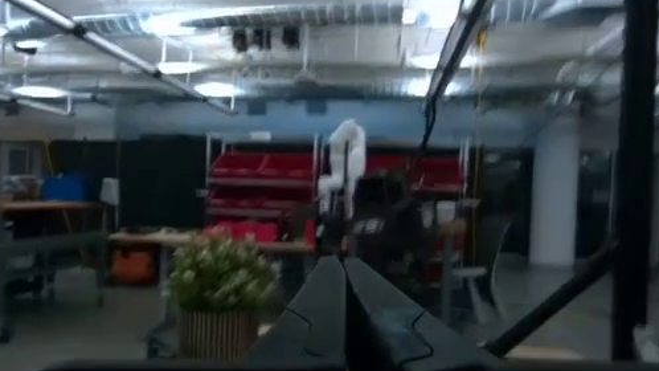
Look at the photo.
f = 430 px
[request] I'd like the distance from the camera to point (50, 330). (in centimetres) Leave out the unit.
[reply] 307.5
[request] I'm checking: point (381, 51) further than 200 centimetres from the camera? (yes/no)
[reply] Yes
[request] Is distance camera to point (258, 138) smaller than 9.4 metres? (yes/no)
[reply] Yes
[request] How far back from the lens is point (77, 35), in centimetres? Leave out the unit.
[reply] 382.8
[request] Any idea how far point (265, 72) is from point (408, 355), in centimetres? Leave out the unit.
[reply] 494.8
